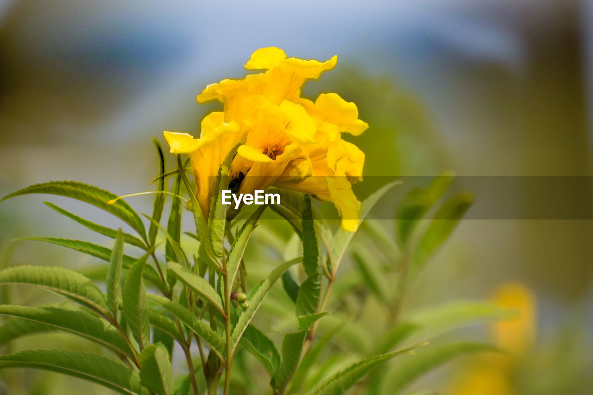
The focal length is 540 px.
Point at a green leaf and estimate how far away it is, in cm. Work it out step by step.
Position in the image: (101, 255)
Edge pixels: (16, 238), (166, 285)
Span in the image = sqrt((166 - 16)**2 + (285 - 238)**2) = 157 px
Physical span ~ 7.0 cm
Depth = focal length * physical span / span in the image = 540 * 7.0 / 157 = 24.1 cm
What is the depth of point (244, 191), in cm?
23.9
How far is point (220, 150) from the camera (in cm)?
23.4
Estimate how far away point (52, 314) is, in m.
0.214
